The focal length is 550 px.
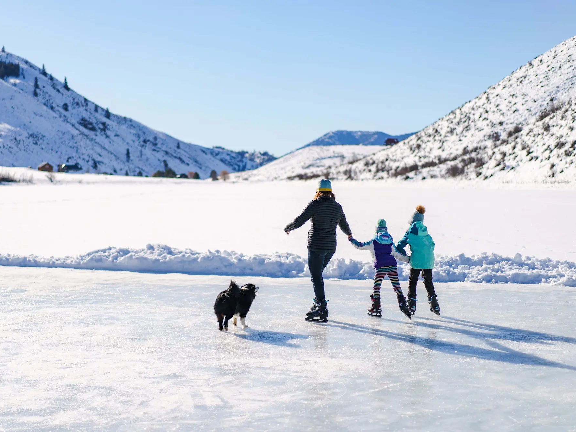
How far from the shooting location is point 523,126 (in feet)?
218

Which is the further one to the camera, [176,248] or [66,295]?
[176,248]

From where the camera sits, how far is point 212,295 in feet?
29.2

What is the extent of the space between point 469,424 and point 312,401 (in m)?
1.16

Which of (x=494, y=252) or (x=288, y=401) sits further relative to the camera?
(x=494, y=252)

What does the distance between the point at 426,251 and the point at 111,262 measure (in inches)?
275

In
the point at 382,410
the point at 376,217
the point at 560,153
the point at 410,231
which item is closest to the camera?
the point at 382,410

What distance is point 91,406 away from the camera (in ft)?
13.7

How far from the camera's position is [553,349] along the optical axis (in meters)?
5.94

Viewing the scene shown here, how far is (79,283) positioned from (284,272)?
155 inches

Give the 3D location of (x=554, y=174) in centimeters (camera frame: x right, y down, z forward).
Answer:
(1930, -301, 4056)

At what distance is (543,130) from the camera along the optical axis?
55622 millimetres

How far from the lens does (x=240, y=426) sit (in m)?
3.85

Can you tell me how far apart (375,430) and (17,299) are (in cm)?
638

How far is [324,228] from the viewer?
7098 mm

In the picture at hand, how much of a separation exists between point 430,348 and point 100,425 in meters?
3.57

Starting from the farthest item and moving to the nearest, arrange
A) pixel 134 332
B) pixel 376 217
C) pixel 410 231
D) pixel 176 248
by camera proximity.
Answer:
pixel 376 217
pixel 176 248
pixel 410 231
pixel 134 332

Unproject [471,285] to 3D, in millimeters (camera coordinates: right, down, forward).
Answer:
(3325, 1255, 10131)

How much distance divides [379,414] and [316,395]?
567 mm

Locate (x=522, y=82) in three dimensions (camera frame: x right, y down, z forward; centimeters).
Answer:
(3351, -1907, 7978)

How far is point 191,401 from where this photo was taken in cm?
430

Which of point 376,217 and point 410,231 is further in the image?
point 376,217

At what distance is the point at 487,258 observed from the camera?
37.7 feet
